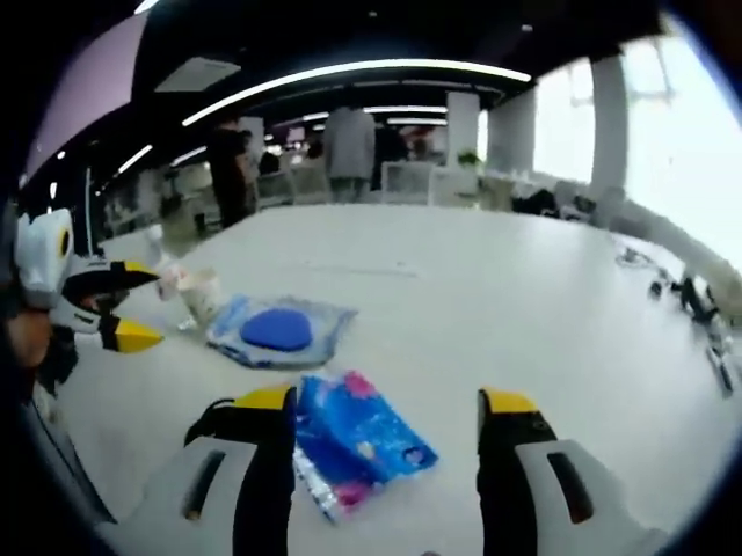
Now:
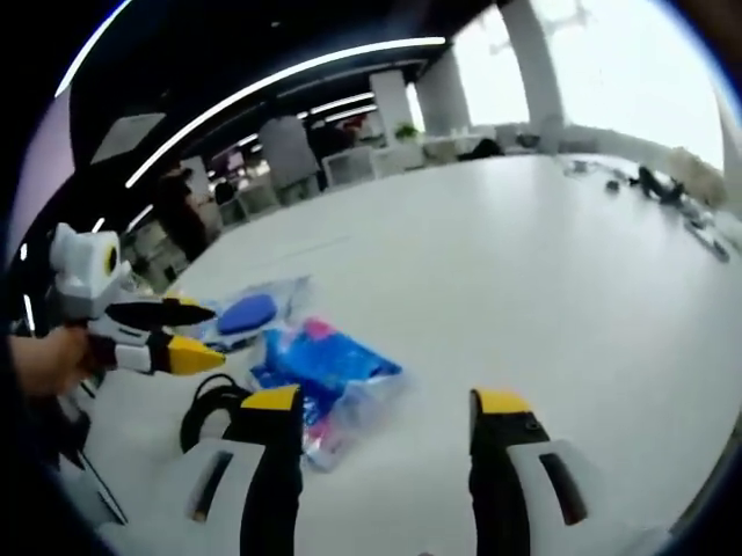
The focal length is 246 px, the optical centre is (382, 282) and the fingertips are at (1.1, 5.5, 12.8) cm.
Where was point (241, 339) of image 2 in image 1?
[268, 360]
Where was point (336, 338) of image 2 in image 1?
[375, 402]
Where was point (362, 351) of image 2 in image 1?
[399, 423]
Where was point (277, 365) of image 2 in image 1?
[312, 418]
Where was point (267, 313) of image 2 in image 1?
[303, 340]
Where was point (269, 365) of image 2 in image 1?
[303, 414]
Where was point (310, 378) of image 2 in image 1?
[344, 444]
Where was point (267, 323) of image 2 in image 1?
[300, 353]
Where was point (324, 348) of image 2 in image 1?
[361, 409]
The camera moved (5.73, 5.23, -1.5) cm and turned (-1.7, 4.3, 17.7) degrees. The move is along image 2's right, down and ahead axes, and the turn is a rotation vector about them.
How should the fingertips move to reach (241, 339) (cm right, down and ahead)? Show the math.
Match in image 1: (268, 360)
Lens distortion: too large to triangulate
Depth by eye ≈ 26.8 cm
Right of the camera ≈ -17.8 cm
Down from the camera ≈ 7.3 cm
Offset = (right, down, depth) − fingertips = (-17.8, 7.3, 26.8) − (1.1, 5.5, 12.8) = (-18.9, 1.8, 14.0) cm
If I closed now, would that point be between the fingertips? no
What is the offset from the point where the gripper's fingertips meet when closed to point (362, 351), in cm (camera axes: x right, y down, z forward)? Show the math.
Match in image 1: (399, 423)
Lens distortion: too large to triangulate
Depth by eye ≈ 21.6 cm
Right of the camera ≈ -1.8 cm
Down from the camera ≈ 6.3 cm
Offset = (right, down, depth) − fingertips = (-1.8, 6.3, 21.6) − (1.1, 5.5, 12.8) = (-2.9, 0.8, 8.8) cm
If I closed now, would that point be between the fingertips? no
